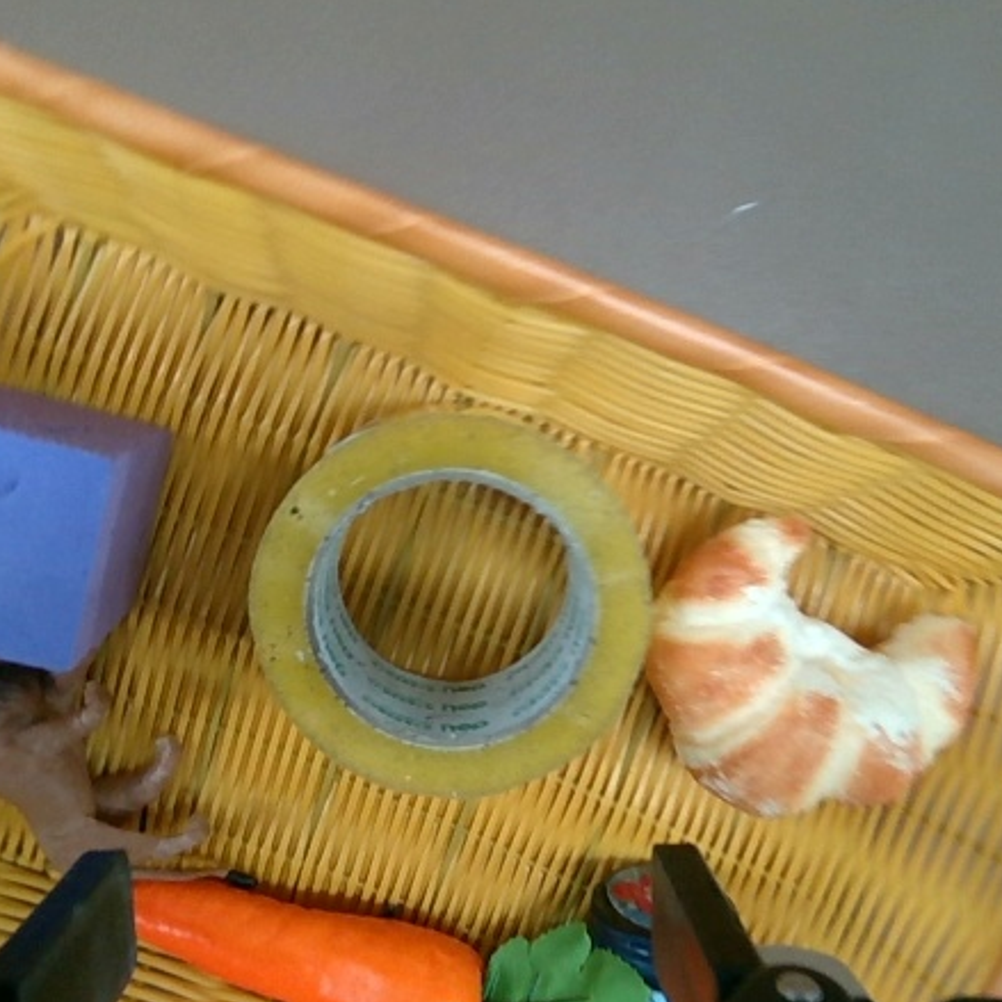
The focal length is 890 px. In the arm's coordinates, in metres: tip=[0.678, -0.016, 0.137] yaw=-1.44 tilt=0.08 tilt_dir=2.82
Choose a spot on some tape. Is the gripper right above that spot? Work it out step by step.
Tape: at (453, 605)
Where the gripper would land: (430, 640)
Offset right in the picture ≈ 0.008 m
Offset up in the picture ≈ 0.012 m
Picture right, in the arm's axes = (cos(yaw), sin(yaw)) = (cos(-1.44), sin(-1.44)) = (0.130, -0.991)
Picture up, in the arm's axes = (-sin(yaw), cos(yaw)) = (0.991, 0.130)
Move = offset right · picture right + offset up · picture up = 0.008 · (0.130, -0.991) + 0.012 · (0.991, 0.130) = (0.013, -0.006) m
New position = tip + move = (0.678, -0.016) + (0.013, -0.006) = (0.691, -0.022) m
Distance to move = √(0.013² + (-0.006)²) = 0.014 m
Lined up (within 0.02 m)? 0.014 < 0.02, so yes
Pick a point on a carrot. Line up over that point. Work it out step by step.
Carrot: at (313, 962)
Where the gripper would land: (430, 640)
Offset right in the picture ≈ -0.039 m
Offset up in the picture ≈ -0.102 m
Picture right, in the arm's axes = (cos(yaw), sin(yaw)) = (cos(-1.44), sin(-1.44)) = (0.130, -0.991)
Picture up, in the arm's axes = (-sin(yaw), cos(yaw)) = (0.991, 0.130)
Move = offset right · picture right + offset up · picture up = -0.039 · (0.130, -0.991) + (-0.102) · (0.991, 0.130) = (-0.106, 0.025) m
New position = tip + move = (0.678, -0.016) + (-0.106, 0.025) = (0.572, 0.009) m
Distance to move = √((-0.106)² + 0.025²) = 0.109 m
Lined up before the move (within 0.02 m)? 0.109 ≥ 0.02, so no
